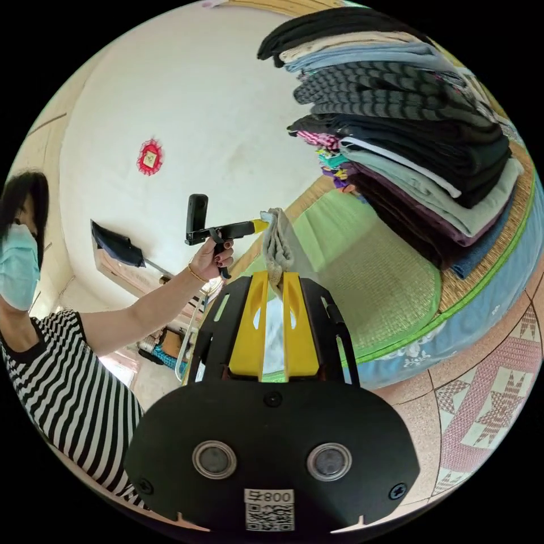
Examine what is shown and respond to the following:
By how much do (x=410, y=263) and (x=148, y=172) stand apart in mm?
1389

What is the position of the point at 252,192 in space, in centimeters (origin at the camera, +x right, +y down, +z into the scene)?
(-11.3, -50.0, 87.6)

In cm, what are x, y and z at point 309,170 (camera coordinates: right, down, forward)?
(21.5, -59.4, 76.8)

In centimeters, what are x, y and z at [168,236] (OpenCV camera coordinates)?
(-82.2, -32.0, 109.4)

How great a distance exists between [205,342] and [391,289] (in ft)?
0.958

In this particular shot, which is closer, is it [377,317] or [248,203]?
[377,317]

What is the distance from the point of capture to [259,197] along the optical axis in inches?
35.19

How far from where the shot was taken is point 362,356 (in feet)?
0.720

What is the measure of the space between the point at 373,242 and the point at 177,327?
2.588 metres

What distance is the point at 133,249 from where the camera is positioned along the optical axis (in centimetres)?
114.4

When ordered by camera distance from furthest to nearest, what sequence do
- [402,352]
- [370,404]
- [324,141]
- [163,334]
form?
[163,334], [324,141], [402,352], [370,404]

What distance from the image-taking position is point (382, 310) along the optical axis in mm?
230

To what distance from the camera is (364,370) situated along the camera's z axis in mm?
217

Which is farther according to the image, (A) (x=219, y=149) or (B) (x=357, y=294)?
(A) (x=219, y=149)

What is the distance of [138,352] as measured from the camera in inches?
74.42

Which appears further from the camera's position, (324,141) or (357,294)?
(324,141)

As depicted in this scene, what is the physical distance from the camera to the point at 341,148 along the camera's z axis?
304 millimetres

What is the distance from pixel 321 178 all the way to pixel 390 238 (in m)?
0.664

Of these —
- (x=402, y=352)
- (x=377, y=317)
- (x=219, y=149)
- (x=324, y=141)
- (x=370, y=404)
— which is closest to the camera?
(x=370, y=404)

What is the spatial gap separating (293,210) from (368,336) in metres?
0.751

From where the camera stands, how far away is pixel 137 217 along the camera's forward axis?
967 mm

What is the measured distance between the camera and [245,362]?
0.062 meters

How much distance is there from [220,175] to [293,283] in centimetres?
97.5
